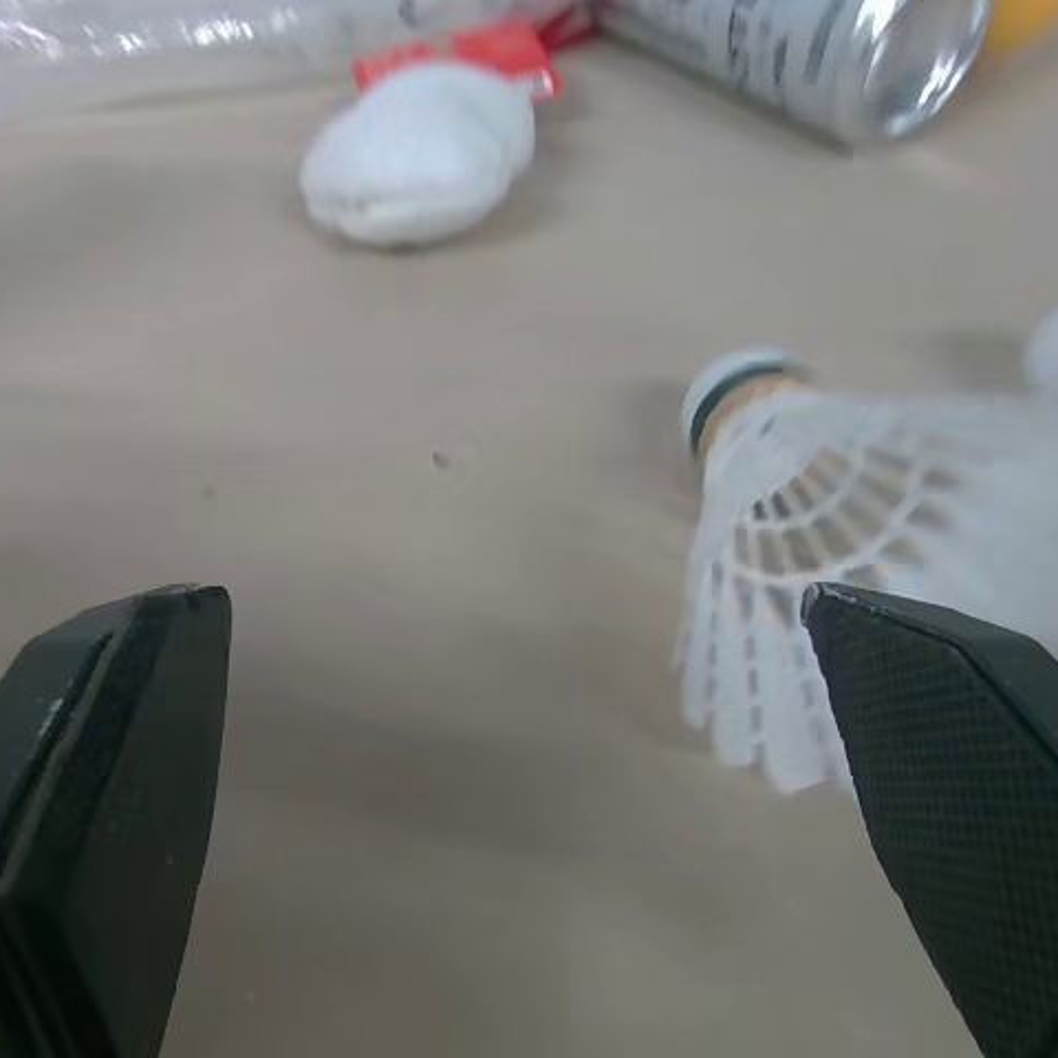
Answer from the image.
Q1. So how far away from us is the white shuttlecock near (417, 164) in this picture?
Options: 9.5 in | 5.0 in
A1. 9.5 in

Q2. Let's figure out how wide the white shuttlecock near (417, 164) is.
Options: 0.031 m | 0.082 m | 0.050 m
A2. 0.050 m

